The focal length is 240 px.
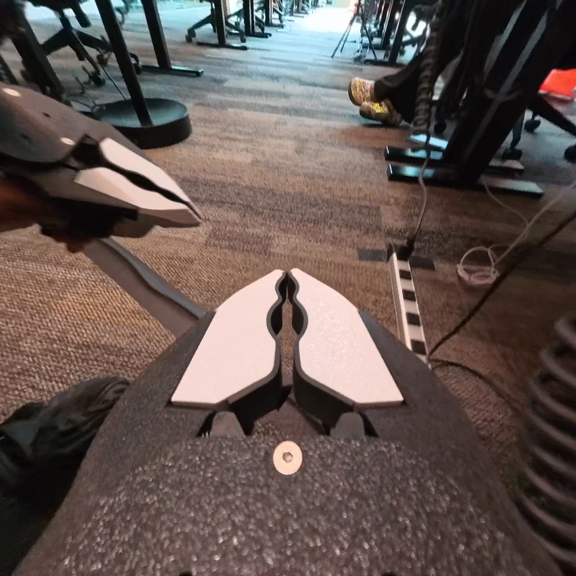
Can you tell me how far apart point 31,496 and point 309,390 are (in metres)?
0.461

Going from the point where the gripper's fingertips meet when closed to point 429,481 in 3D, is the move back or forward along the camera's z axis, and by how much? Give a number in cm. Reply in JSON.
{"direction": "back", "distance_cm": 9.8}

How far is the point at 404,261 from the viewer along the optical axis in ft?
2.011

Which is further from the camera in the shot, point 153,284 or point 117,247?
point 117,247

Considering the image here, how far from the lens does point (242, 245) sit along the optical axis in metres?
0.662

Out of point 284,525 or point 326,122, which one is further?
point 326,122

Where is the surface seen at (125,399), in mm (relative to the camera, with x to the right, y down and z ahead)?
(-43, 30, 64)

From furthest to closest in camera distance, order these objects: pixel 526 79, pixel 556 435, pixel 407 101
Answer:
pixel 407 101
pixel 526 79
pixel 556 435

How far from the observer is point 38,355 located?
0.445 meters

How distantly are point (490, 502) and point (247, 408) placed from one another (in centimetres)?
5.5

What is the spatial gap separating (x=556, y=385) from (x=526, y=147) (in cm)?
170.3

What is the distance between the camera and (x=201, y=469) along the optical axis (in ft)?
0.156

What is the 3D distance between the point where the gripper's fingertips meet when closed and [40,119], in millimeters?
206

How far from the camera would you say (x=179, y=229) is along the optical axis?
0.692 m

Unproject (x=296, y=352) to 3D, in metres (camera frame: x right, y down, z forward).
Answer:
(0.003, 0.021, 0.079)

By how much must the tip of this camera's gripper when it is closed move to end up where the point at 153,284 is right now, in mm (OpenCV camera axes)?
(-313, 0, 416)

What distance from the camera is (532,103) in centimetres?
117.4

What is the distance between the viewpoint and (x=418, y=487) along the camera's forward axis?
45mm

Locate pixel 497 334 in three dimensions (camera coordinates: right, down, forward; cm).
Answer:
(46.1, 10.3, 53.1)

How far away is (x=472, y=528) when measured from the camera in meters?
0.041

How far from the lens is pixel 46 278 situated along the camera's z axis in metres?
0.554

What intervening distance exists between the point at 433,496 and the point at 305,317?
0.059 meters

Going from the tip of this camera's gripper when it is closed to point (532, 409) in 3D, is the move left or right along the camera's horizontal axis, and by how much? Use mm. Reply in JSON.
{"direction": "right", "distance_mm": 185}

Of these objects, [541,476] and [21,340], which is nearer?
[541,476]

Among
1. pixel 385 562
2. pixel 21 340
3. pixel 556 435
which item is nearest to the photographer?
pixel 385 562

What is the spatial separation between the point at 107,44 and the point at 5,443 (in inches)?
93.08

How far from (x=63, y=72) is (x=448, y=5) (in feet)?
7.439
